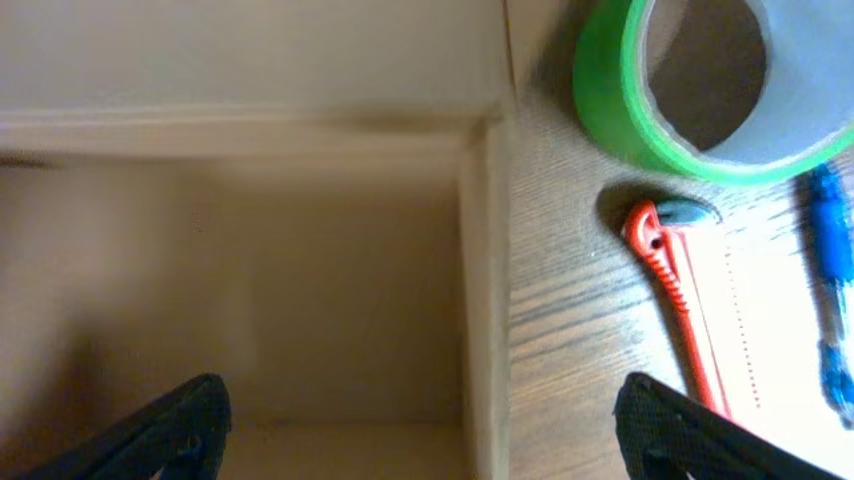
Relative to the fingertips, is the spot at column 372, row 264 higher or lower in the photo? The spot at column 372, row 264 is higher in the photo.
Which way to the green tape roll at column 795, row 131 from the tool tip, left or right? Right, I think.
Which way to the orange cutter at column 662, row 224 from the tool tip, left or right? Right, I think.
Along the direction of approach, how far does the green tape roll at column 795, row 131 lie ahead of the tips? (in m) About 0.084 m along the axis.
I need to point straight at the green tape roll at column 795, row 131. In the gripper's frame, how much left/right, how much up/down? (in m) Move 0.132 m right and 0.040 m up.
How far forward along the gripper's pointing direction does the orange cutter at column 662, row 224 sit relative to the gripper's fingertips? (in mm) Around 101 mm to go.
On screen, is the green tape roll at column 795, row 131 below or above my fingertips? The green tape roll at column 795, row 131 appears above the fingertips in the photo.
